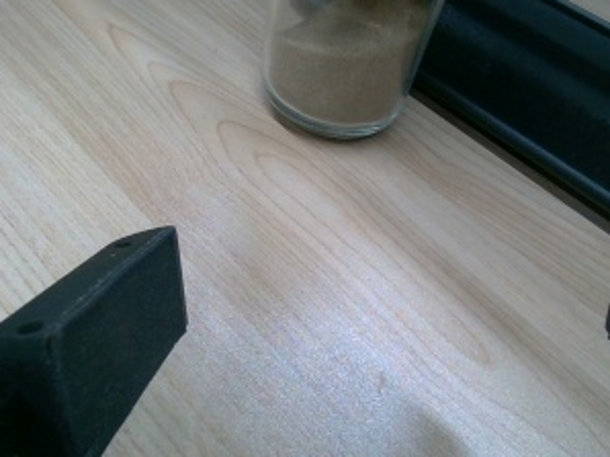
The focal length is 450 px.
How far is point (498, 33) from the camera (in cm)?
27.3
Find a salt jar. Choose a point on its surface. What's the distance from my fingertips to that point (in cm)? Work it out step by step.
Where the fingertips would meet: at (390, 237), depth ≈ 11.2 cm
Salt jar: at (351, 11), depth ≈ 13.9 cm
Forward = object depth − fingertip depth = 13.9 − 11.2 = 2.7 cm
Right of the fingertips ≈ -1.0 cm
Down from the fingertips ≈ -6.9 cm
Straight-line distance = √(forward² + right² + down²) = √(2.7² + (-1.0)² + (-6.9)²) = 7.5 cm
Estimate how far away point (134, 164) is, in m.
0.14
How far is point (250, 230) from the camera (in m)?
0.14
